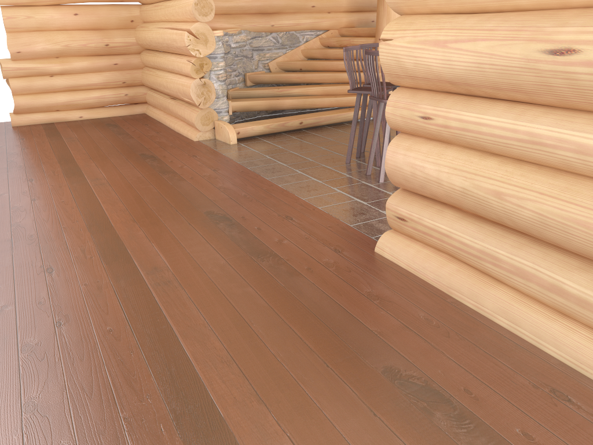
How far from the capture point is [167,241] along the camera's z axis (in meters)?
4.10

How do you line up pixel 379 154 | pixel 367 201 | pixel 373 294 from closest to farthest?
pixel 373 294 → pixel 367 201 → pixel 379 154

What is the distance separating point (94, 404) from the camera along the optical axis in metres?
2.37

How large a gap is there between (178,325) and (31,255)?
66.3 inches

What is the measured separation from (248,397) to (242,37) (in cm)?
743

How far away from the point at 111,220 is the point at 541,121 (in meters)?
3.55

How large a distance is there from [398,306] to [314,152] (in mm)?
3900

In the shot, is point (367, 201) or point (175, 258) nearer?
point (175, 258)

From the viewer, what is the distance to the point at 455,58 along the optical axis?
9.35ft

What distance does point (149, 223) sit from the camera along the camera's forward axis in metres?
4.48

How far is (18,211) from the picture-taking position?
489 centimetres

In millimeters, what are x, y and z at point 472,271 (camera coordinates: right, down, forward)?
(1074, 299, 3138)

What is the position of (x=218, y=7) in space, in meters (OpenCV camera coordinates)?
(-1.25, -3.46, 8.25)

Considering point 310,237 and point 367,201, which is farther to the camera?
point 367,201

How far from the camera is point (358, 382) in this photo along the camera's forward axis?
2451mm

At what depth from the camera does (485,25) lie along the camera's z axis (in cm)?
269

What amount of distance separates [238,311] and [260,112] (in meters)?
6.75

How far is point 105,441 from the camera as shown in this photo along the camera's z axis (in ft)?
7.05

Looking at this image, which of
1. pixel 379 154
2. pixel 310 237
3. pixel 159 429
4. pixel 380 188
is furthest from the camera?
pixel 379 154

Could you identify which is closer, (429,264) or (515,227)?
(515,227)

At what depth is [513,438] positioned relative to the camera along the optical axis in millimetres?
2103

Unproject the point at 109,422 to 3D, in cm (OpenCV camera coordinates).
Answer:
(-82, 88, 226)

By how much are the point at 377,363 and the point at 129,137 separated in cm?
644
